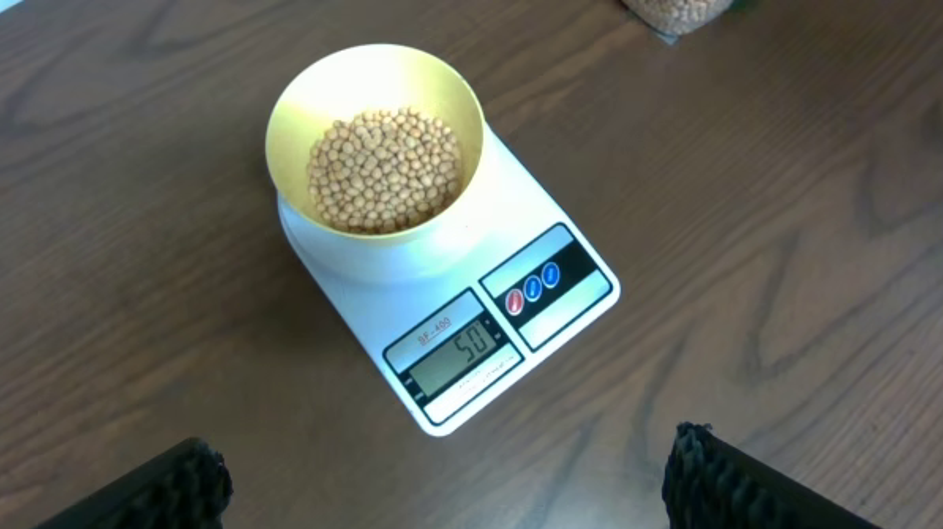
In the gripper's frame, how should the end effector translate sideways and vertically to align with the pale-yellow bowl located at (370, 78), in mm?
Left: 45 millimeters, up: 49 millimeters

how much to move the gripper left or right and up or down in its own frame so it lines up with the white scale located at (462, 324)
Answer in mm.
Right: 10 millimeters, down: 86 millimeters

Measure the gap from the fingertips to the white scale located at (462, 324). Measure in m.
0.216 meters

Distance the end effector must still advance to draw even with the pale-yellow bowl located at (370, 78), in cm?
25.9 centimeters

